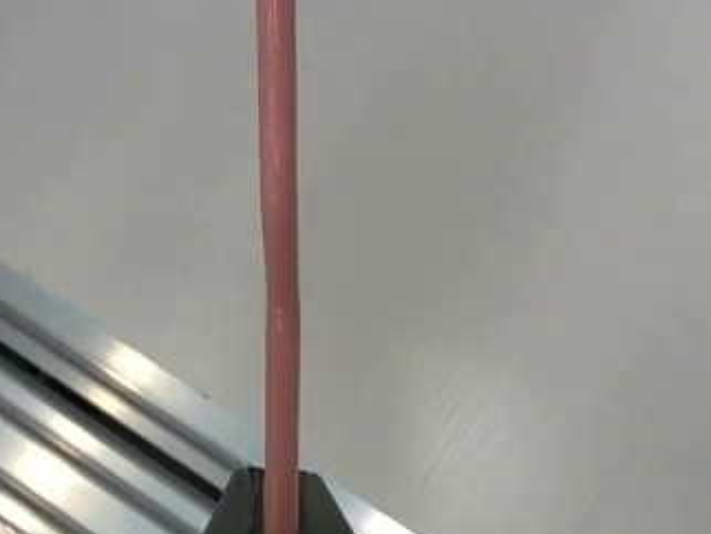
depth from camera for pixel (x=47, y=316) About 40.4 centimetres
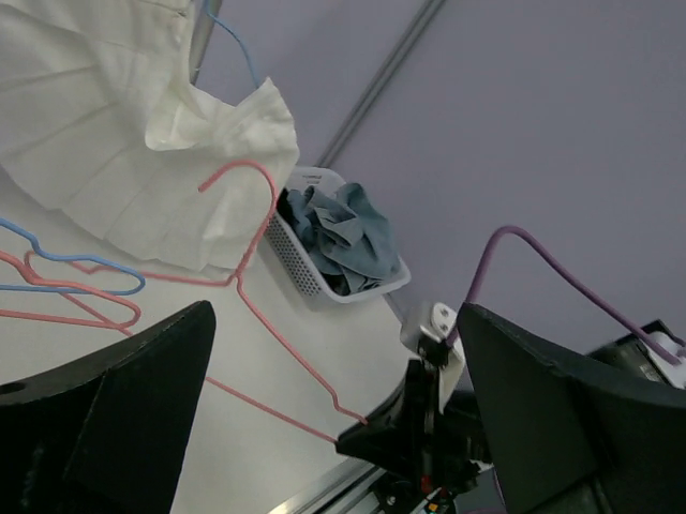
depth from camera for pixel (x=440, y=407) About 32.1 centimetres
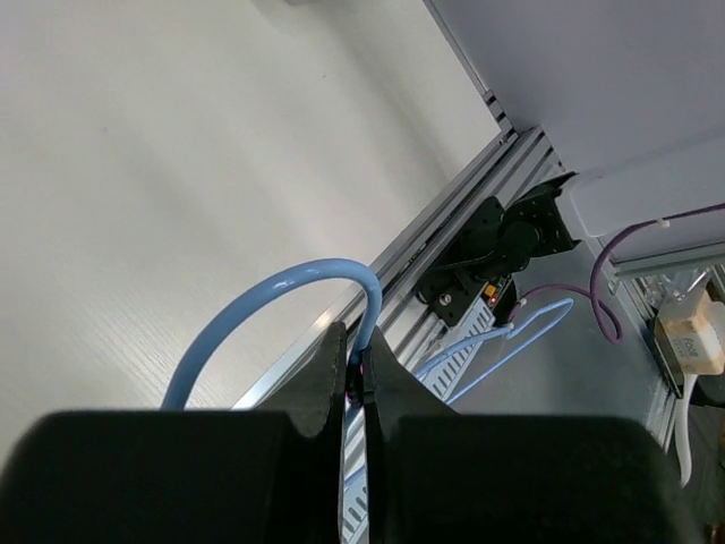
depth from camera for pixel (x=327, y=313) About 42.9 centimetres
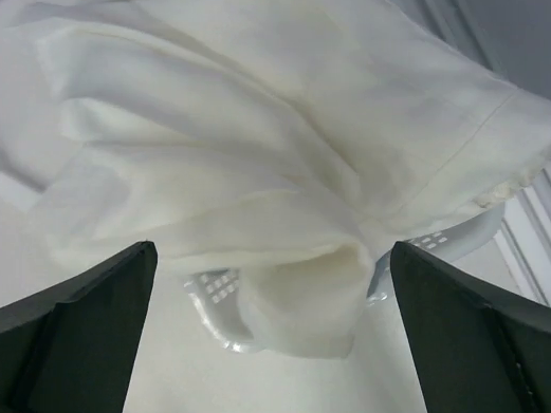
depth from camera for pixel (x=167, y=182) About 23.6 centimetres
